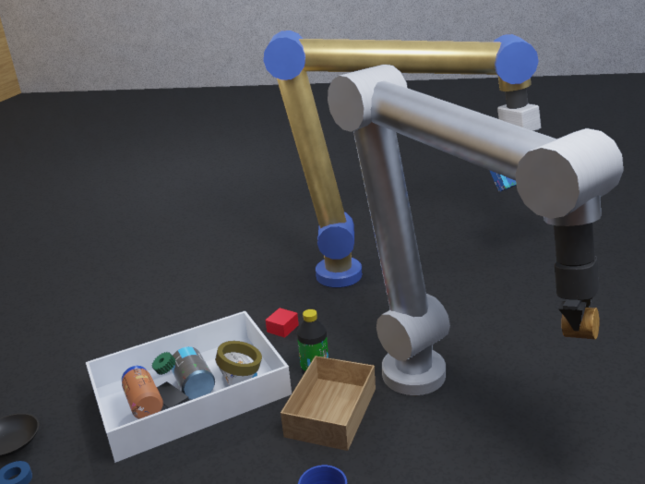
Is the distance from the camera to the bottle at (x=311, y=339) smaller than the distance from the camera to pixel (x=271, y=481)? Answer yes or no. no
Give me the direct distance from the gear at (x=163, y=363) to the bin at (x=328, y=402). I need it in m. 0.37
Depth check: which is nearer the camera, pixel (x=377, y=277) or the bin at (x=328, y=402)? bin at (x=328, y=402)
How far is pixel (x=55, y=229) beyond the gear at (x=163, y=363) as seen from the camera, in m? 0.90
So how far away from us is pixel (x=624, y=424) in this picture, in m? 1.25
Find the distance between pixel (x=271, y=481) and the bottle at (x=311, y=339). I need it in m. 0.32
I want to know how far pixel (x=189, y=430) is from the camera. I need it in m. 1.32
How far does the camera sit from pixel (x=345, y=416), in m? 1.33
